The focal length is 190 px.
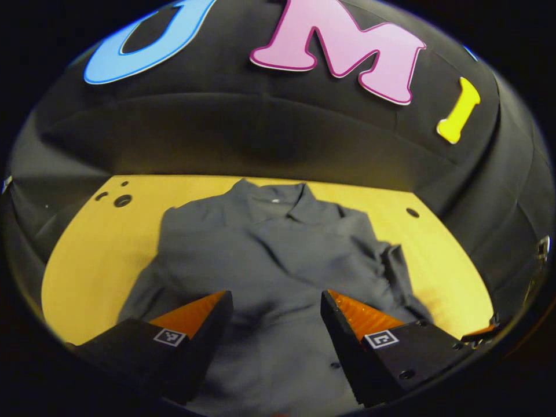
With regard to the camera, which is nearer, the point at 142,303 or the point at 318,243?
the point at 142,303

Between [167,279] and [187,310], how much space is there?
6.52 inches

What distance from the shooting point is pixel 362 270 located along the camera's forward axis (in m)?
0.274

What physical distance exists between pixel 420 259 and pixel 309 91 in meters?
0.472

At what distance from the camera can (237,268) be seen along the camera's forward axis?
26.2cm

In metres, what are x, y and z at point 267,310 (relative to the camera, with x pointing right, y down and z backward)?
(-0.013, 0.149, -0.205)

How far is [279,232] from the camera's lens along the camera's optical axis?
1.113 ft

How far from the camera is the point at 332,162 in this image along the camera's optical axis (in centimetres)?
44.6

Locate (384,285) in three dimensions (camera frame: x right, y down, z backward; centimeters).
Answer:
(17.9, 14.5, -25.0)

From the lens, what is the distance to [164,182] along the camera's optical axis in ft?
1.399

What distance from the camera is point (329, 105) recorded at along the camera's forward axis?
1.009 ft

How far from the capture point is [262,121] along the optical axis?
336mm

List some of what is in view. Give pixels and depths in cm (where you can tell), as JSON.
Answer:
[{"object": "grey collared button-front shirt", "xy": [279, 260], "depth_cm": 28.5}, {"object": "yellow wooden table", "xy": [94, 255]}]

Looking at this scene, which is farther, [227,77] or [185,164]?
[185,164]

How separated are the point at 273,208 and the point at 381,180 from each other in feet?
1.217

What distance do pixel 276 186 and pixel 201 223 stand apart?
210 mm

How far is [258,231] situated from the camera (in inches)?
13.15

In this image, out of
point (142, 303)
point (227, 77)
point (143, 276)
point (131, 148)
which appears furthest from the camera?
point (131, 148)
